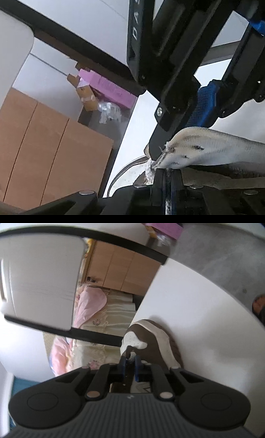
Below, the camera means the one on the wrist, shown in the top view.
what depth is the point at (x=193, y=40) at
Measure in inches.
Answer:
4.0 inches
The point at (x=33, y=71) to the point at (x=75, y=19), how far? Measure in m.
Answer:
0.555 meters
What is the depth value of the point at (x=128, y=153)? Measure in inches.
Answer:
13.3 inches
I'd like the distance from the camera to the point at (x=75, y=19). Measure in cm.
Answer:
92.1 centimeters
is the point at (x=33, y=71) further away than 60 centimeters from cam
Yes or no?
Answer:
yes
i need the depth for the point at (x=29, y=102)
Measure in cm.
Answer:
88.4 centimeters
